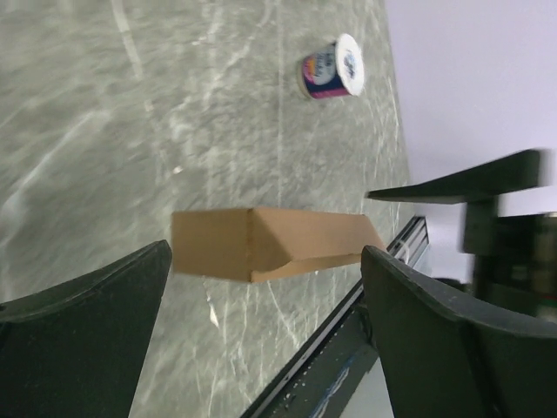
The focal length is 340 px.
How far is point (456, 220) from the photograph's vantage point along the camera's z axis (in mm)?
794

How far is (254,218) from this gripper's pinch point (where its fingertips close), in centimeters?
8.3

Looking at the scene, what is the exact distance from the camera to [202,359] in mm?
311

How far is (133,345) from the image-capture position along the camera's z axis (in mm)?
115

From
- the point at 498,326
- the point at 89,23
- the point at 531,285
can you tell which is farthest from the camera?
the point at 89,23

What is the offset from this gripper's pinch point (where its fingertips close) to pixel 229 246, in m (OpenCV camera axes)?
(-0.028, 0.007, 0.095)

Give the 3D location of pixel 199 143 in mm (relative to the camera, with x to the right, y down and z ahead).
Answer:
(-72, -63, 315)

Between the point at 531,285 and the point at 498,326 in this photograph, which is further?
the point at 531,285

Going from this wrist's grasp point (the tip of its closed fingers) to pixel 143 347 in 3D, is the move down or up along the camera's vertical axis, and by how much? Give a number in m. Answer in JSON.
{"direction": "down", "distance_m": 0.032}

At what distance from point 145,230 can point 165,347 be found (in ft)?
0.328

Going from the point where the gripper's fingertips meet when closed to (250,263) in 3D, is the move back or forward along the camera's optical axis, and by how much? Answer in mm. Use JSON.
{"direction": "forward", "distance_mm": 83}

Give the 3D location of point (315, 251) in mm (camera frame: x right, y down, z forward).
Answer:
(27, 28, 239)

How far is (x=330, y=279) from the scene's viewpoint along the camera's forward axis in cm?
48.8

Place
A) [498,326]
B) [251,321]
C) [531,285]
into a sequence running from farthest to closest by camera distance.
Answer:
[251,321] > [531,285] > [498,326]

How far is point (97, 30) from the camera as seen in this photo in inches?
9.66

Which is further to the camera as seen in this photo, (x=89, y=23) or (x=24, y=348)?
(x=89, y=23)

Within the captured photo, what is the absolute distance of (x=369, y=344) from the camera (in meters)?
0.568

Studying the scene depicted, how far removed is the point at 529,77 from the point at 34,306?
2.579 ft

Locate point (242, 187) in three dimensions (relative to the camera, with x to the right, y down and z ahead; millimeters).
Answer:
(-36, -25, 356)

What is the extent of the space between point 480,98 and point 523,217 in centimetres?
55.5

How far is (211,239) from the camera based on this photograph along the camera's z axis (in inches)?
10.09

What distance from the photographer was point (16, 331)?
6.4 centimetres

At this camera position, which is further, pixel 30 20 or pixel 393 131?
pixel 393 131

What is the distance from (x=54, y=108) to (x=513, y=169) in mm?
287

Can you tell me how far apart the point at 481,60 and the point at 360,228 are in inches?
20.97

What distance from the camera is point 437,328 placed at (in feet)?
0.260

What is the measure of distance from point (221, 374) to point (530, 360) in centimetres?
32.3
